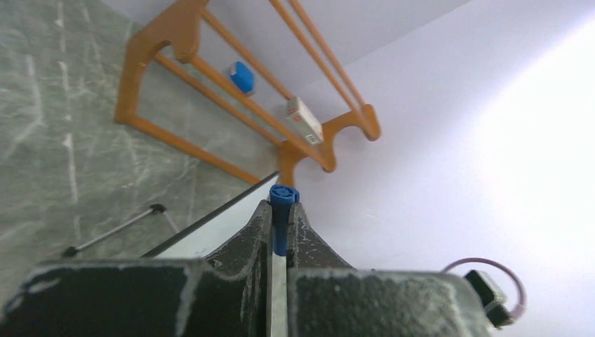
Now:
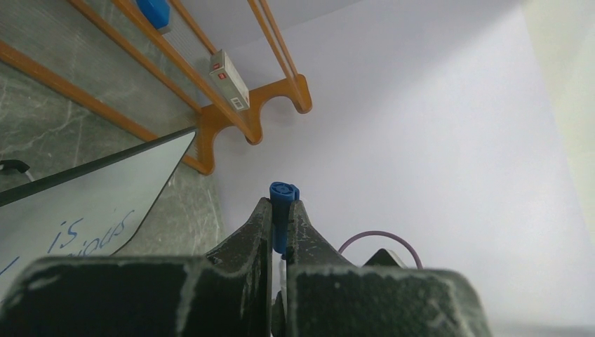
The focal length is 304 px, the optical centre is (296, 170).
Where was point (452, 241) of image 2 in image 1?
[549, 262]
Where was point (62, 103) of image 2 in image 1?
[181, 157]
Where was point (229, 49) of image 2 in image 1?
[300, 89]
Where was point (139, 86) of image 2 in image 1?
[231, 132]
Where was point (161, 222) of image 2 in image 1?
hidden
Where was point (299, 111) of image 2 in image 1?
[369, 139]
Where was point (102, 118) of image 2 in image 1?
[207, 164]
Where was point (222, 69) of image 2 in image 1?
[297, 113]
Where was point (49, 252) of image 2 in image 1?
hidden
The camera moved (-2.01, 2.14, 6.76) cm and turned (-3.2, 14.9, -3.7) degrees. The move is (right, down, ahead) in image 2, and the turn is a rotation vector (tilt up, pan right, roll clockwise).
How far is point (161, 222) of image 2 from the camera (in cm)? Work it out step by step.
Same point in image 1: hidden, so can't triangulate
Estimated depth ≈ 55.7 cm
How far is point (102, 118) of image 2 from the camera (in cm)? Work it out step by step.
Same point in image 1: (207, 164)
Lens distortion: small
Without the rotation = (207, 164) rotated by (3.2, -14.9, 3.7) degrees = (113, 136)
Disparity in y = 136 - 118 = 18 px
Pixels from centre = 136 - 170 = -34 px
Depth = (focal length * move down - pixels from centre * move ahead) / disparity = (304 * 2.14 - (-34) * 6.76) / 18 = (650.56 - (-229.84)) / 18 = 880.4 / 18 = 48.9 cm
